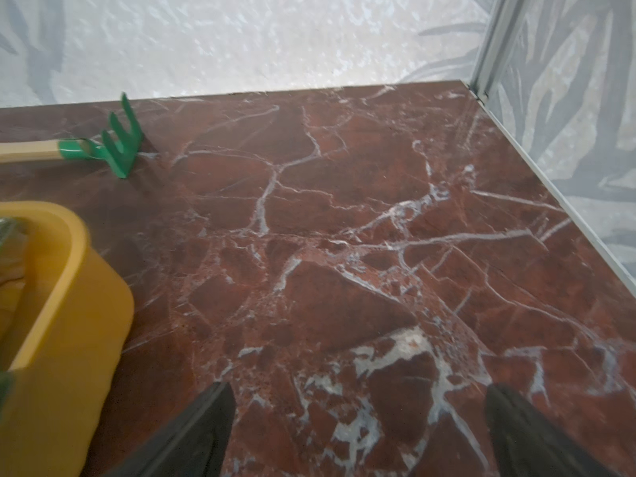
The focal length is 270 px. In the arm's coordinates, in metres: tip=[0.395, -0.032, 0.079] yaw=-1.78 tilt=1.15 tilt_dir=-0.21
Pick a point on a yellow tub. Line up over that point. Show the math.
Yellow tub: pixel (59, 348)
Where the gripper would land: (357, 423)
Gap right in the picture ≈ -0.131 m
Gap up in the picture ≈ 0.017 m
Picture right, in the arm's axes = (cos(yaw), sin(yaw)) = (cos(-1.78), sin(-1.78)) = (-0.208, -0.978)
Picture up, in the arm's axes = (-sin(yaw), cos(yaw)) = (0.978, -0.208)
Move = gap right × picture right + gap up × picture up = -0.131 × (-0.208, -0.978) + 0.017 × (0.978, -0.208) = (0.044, 0.125) m
Target = tip + move = (0.395, -0.032) + (0.044, 0.125) = (0.439, 0.093) m
Distance to move = √(0.044² + 0.125²) = 0.133 m
Lined up before moving (within 0.02 m)? 0.133 ≥ 0.02, so no
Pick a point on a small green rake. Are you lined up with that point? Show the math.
Small green rake: pixel (117, 151)
Where the gripper would land: (357, 423)
Gap right in the picture ≈ -0.226 m
Gap up in the picture ≈ 0.193 m
Picture right, in the arm's axes = (cos(yaw), sin(yaw)) = (cos(-1.78), sin(-1.78)) = (-0.208, -0.978)
Picture up, in the arm's axes = (-sin(yaw), cos(yaw)) = (0.978, -0.208)
Move = gap right × picture right + gap up × picture up = -0.226 × (-0.208, -0.978) + 0.193 × (0.978, -0.208) = (0.236, 0.181) m
Target = tip + move = (0.395, -0.032) + (0.236, 0.181) = (0.631, 0.149) m
Distance to move = √(0.236² + 0.181²) = 0.297 m
Lined up (within 0.02 m)? 0.297 ≥ 0.02, so no
